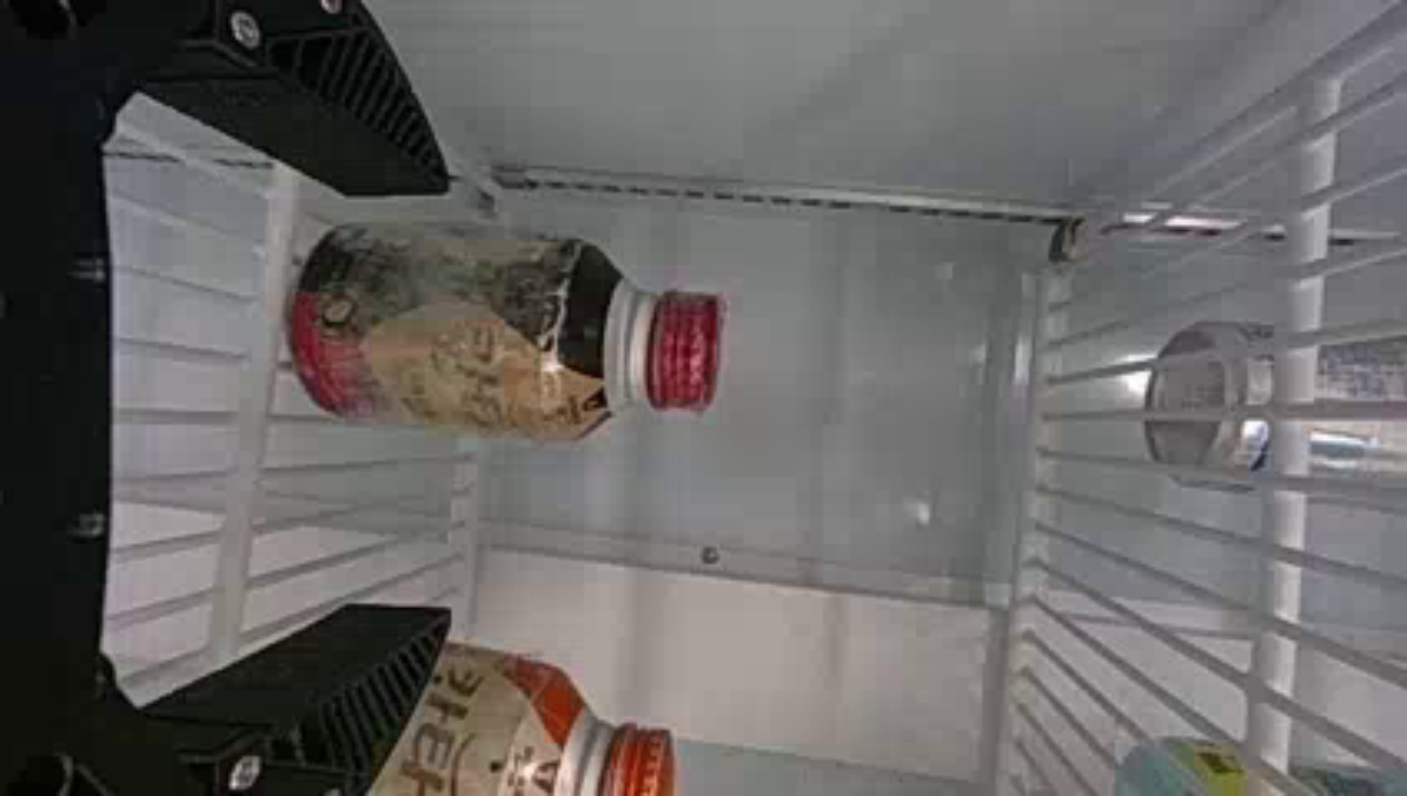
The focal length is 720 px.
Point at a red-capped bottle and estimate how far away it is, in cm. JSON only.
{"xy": [476, 330], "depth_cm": 20.8}
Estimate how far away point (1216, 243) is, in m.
0.210
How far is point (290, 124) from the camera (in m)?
0.145
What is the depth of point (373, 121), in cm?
15.0
